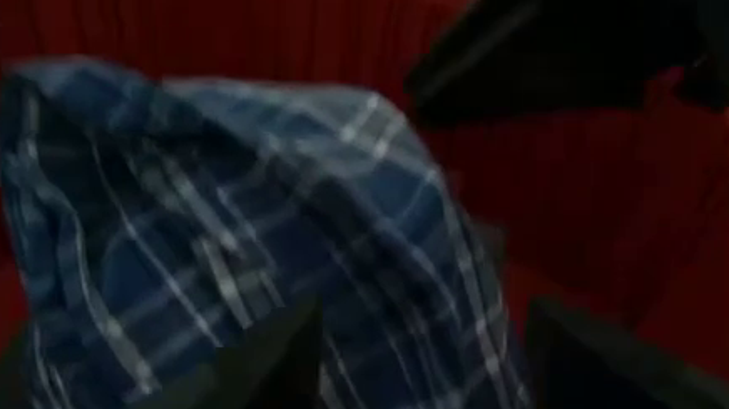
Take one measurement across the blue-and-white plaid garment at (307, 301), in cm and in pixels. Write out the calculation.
Physical size ≈ 18.4 cm
Opposite edges: (20, 270), (507, 323)
Apparent size = √((507 - 20)² + (323 - 270)²) = 490 px
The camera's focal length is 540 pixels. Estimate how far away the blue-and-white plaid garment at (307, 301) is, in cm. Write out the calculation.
Depth = focal length · physical size / apparent size = 540 · 18.4 / 490 = 20.3 cm
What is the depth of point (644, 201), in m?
0.363
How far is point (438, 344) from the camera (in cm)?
19.8
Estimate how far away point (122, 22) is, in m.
0.380
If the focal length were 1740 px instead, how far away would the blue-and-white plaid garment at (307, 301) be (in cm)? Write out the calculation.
Depth = focal length · physical size / apparent size = 1740 · 18.4 / 490 = 65.3 cm
